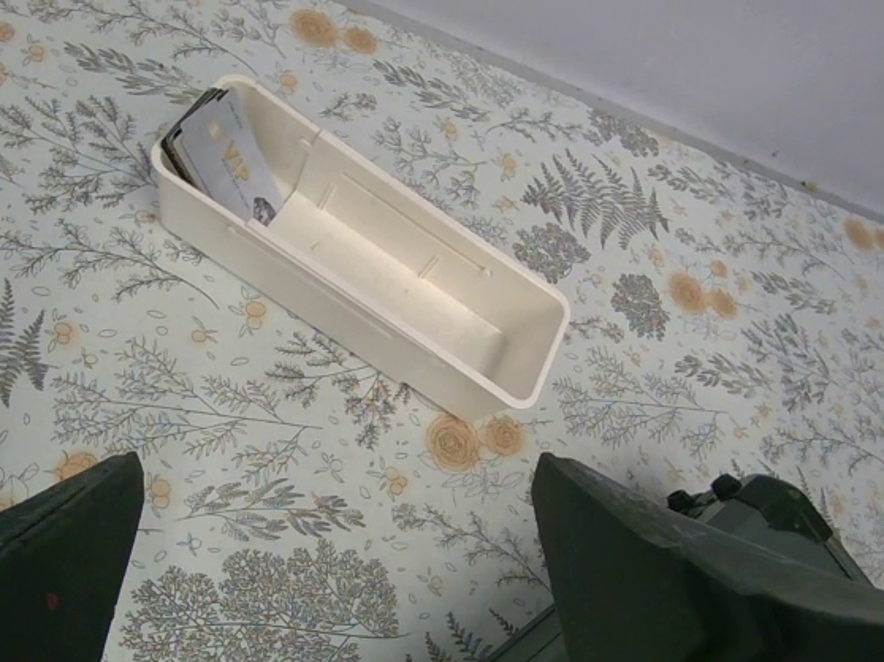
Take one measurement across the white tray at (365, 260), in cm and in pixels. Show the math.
Physical size ≈ 10.6 cm
Opposite edges: (311, 322), (403, 187)
Size in pixels = sqrt((403 - 311)^2 + (322 - 187)^2) = 163 px
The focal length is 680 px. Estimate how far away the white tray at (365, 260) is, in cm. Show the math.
Depth = focal length * physical size / size in pixels = 680 * 10.6 / 163 = 44.2 cm
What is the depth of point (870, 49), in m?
0.594
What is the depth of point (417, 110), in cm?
55.8
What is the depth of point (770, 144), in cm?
70.4
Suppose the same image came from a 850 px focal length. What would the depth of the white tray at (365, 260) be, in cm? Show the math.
Depth = focal length * physical size / size in pixels = 850 * 10.6 / 163 = 55.3 cm
